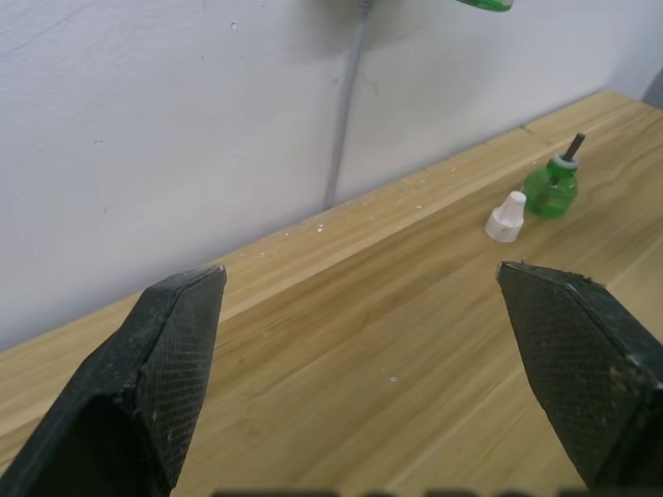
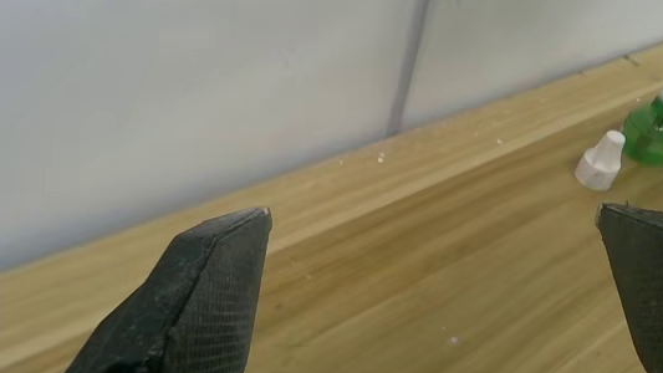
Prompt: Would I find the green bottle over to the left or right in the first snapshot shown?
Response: right

